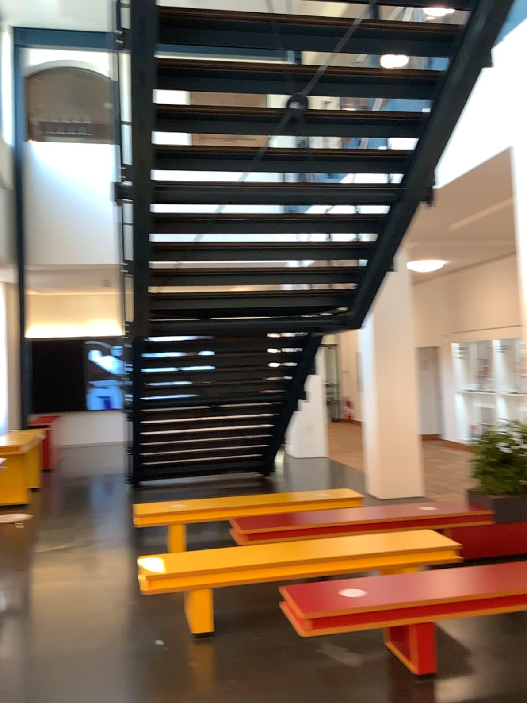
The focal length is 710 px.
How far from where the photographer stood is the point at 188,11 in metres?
4.01

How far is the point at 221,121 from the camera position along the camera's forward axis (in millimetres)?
4730

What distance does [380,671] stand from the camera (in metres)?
4.10

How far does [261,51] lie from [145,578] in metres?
3.50

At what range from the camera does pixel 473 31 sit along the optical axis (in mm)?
4224

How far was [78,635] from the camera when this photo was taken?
15.5 ft

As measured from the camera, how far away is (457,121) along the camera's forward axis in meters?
4.73

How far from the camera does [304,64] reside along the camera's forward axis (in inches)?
174

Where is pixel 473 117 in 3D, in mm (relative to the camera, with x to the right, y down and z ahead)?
(1443, -1606, 4779)

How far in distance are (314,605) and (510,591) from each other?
1119 millimetres

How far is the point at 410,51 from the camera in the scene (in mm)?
4428

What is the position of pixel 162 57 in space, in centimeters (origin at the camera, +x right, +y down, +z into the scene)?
(-62, -180, 425)

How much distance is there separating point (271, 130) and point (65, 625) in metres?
3.67

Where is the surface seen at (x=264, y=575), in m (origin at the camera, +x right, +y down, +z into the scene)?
(0.01, 1.51, 4.84)

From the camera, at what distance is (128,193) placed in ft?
16.1

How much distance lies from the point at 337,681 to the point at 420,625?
0.55 meters
